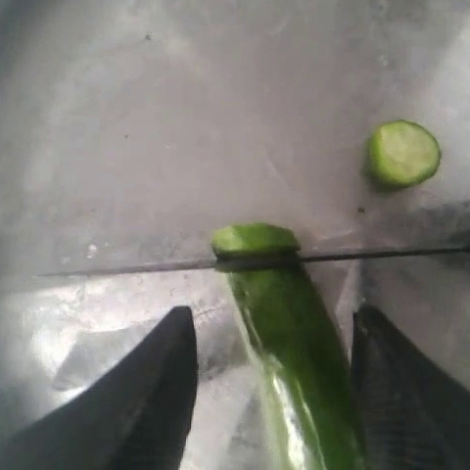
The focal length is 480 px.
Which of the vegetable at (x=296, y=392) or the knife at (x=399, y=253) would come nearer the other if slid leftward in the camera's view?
the knife

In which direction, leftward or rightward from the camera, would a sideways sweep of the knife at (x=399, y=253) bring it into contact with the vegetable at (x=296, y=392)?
leftward

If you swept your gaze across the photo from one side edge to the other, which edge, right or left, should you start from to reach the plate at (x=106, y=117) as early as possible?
left

